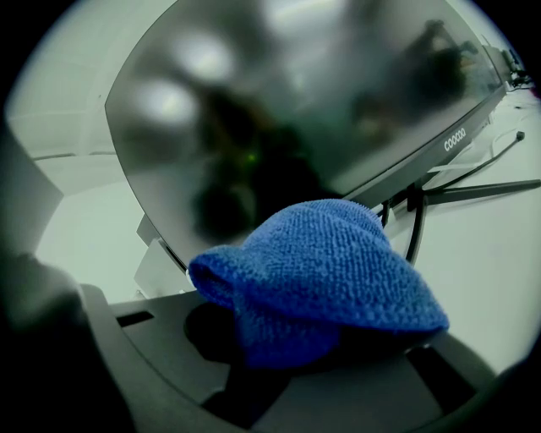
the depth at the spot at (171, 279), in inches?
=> Approx. 15 in
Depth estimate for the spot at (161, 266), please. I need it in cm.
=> Approx. 35 cm
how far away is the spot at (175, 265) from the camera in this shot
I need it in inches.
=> Approx. 13 in
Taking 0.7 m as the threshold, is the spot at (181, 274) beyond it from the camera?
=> No
